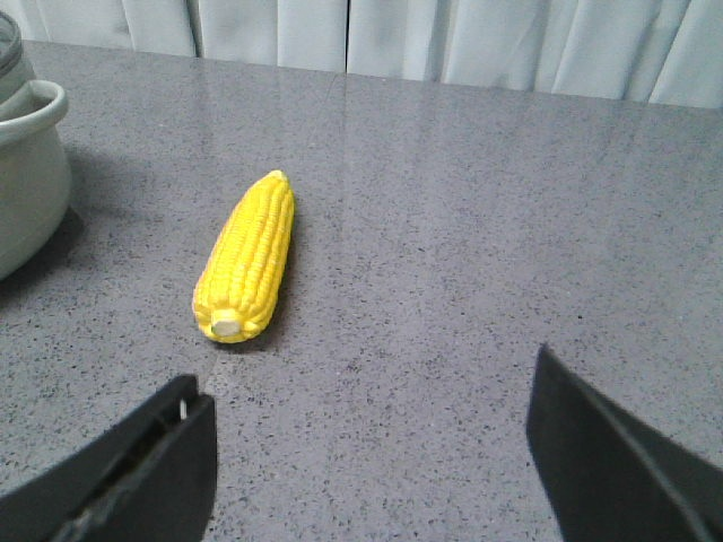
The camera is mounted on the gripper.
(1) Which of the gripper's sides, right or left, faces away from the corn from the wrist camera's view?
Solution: Right
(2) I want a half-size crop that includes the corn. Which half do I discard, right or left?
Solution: Right
